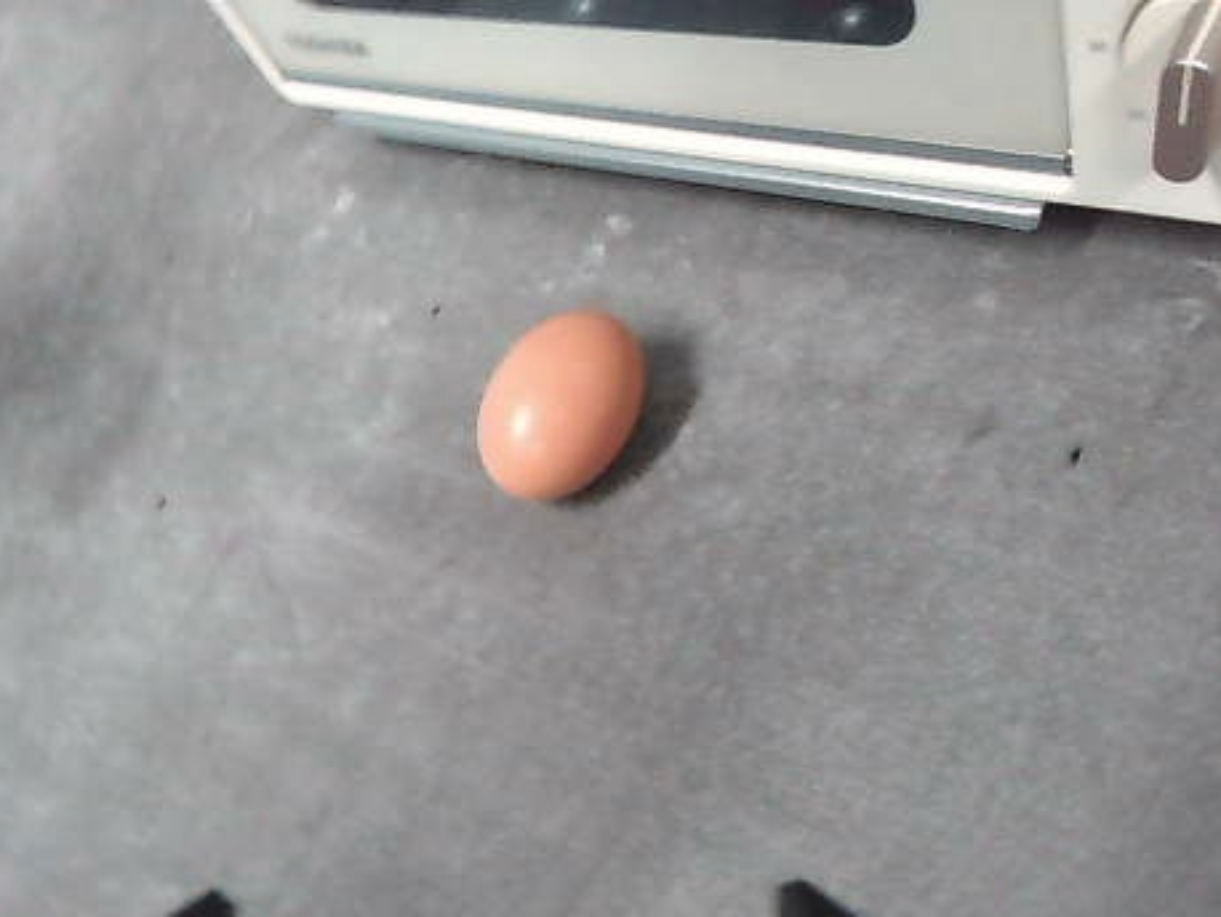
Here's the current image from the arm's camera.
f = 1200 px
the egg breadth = 1.7 inches
